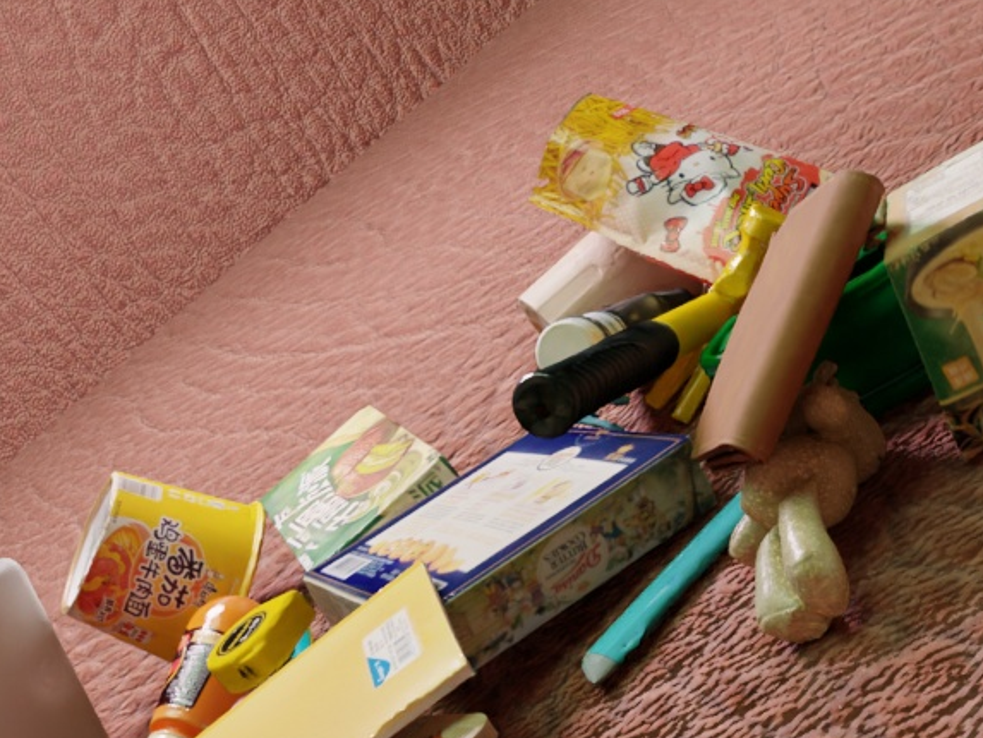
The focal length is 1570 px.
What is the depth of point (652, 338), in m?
0.812
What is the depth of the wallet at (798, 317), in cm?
71.6
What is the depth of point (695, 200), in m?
0.982
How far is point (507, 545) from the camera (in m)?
0.851
